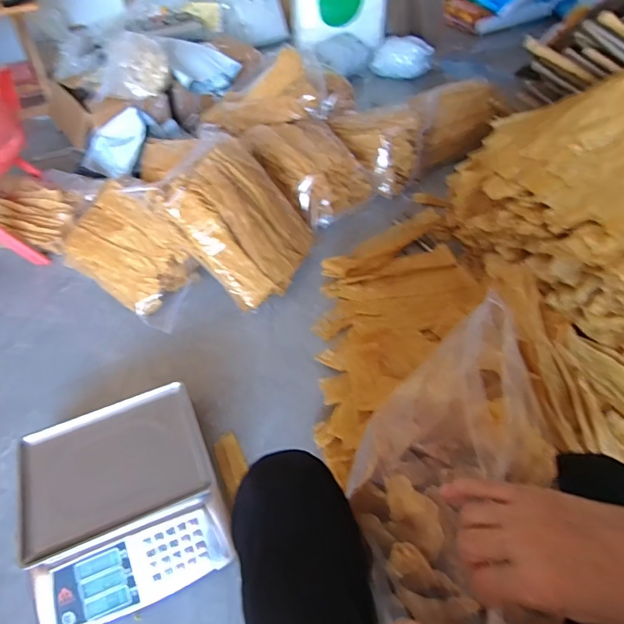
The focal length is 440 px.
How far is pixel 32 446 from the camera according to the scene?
0.75 metres

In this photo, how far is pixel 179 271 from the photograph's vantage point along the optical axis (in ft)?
3.80

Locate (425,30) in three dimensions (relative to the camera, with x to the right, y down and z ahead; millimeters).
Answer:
(583, -1503, 2349)

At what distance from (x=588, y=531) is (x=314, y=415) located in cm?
69.5

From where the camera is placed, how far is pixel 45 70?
168.6 centimetres

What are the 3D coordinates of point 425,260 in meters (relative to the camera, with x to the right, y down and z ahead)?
(0.297, -0.146, 1.256)

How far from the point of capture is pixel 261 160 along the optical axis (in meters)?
1.34

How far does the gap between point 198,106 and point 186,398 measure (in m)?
1.48

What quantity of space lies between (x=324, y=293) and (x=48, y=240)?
0.84m

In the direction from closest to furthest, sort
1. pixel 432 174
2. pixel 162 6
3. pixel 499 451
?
pixel 499 451 < pixel 432 174 < pixel 162 6

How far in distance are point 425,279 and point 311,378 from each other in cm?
41.8

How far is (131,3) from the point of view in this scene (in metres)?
2.07

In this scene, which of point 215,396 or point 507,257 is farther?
point 507,257

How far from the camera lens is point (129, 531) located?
2.461 ft

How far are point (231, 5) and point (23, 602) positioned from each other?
8.554ft

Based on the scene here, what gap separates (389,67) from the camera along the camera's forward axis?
2031mm

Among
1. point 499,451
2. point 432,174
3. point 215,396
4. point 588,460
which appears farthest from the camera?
point 432,174

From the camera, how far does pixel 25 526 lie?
0.71 metres

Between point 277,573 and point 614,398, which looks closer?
point 277,573

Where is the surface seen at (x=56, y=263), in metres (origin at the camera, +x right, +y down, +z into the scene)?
(-0.809, -0.154, 1.278)

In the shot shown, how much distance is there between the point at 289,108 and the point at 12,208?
3.079 feet

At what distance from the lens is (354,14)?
6.817 ft

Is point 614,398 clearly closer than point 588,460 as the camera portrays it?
No
